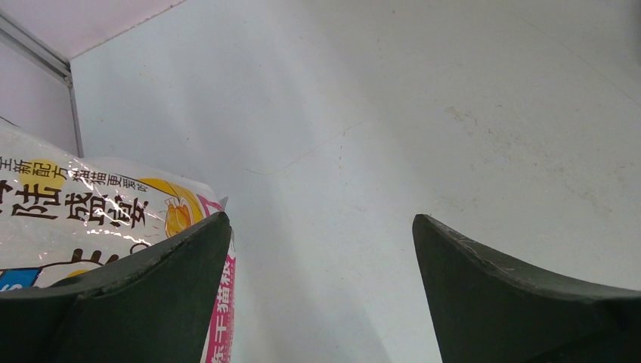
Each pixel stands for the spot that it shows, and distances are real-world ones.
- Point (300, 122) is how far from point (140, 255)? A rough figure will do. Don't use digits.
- Thirty-seven centimetres.
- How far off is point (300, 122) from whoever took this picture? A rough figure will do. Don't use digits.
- Forty-five centimetres.
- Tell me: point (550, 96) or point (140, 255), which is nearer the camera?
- Point (140, 255).
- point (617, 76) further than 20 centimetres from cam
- Yes.
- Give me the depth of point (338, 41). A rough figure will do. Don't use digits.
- Forty-eight centimetres.
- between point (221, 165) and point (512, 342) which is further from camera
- Point (221, 165).
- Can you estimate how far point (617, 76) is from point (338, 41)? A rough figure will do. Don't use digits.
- Thirty-five centimetres.
